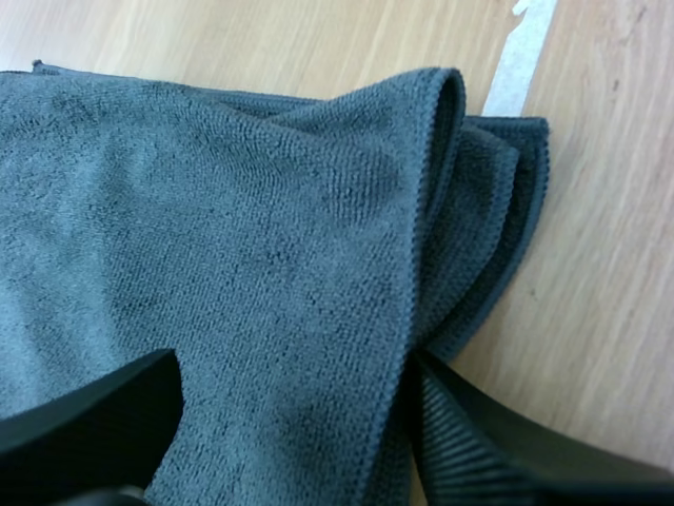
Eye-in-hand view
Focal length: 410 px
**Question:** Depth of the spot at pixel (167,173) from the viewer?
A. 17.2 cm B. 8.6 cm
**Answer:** A

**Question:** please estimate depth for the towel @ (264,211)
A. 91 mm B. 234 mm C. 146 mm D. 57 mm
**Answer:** C

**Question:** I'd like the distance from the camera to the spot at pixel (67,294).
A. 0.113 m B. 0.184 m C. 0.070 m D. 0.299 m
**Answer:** B

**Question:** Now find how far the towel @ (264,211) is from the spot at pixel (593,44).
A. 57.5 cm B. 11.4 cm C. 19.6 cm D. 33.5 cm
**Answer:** B

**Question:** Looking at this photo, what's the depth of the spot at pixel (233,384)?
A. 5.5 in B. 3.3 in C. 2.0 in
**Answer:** A

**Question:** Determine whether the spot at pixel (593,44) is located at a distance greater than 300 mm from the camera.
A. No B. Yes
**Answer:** A

